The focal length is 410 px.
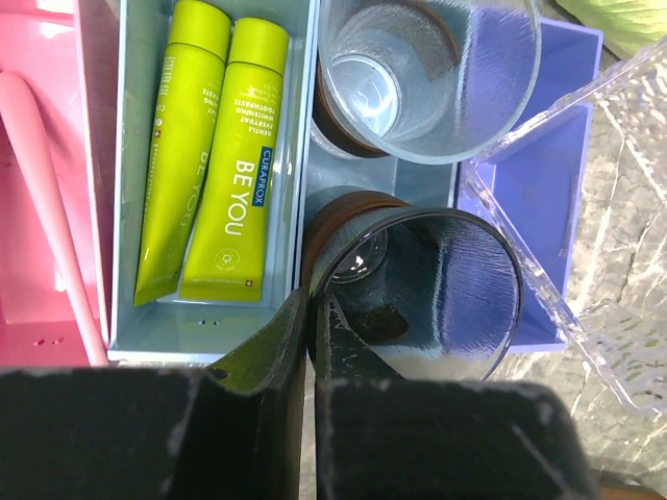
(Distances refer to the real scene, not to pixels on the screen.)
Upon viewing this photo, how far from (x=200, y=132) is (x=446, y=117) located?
4.69 inches

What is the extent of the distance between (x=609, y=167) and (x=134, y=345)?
1.101 ft

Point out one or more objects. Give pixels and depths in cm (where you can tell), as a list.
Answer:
- clear plastic lid (584, 207)
- pink stick (42, 188): 18.4 cm

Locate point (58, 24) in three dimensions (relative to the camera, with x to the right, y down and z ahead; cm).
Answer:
(-13.8, -11.5, 20.4)

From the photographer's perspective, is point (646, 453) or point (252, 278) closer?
point (252, 278)

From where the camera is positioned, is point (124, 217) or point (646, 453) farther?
point (646, 453)

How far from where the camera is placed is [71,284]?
17.5cm

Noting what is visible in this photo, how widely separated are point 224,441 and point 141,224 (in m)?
0.17

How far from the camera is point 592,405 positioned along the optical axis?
1.094ft

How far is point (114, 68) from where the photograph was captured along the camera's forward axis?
18.6 centimetres

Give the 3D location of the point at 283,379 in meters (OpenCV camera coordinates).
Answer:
(-0.009, 0.023, 0.072)

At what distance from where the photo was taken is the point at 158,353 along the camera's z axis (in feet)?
0.57

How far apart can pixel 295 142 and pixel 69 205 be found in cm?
13.2

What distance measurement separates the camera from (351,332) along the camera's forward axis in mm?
103

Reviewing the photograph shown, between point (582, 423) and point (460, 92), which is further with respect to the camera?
point (582, 423)

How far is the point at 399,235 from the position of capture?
209 mm

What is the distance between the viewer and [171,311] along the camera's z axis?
21.6cm

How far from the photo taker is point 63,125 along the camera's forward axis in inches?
8.30
